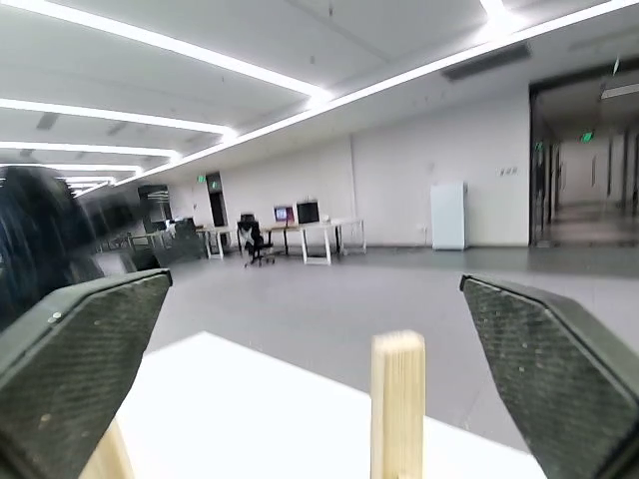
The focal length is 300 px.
distant one of the spot at (94, 418), the spot at (44, 236) - the spot at (44, 236)
distant one of the spot at (526, 393), the spot at (36, 171) - the spot at (36, 171)
distance between the spot at (44, 236) and the spot at (94, 418) - 14.4 centimeters
dist the spot at (143, 325) to the spot at (36, 171) - 15.3 centimeters
the spot at (106, 426) z distance from camera - 6.7 centimeters
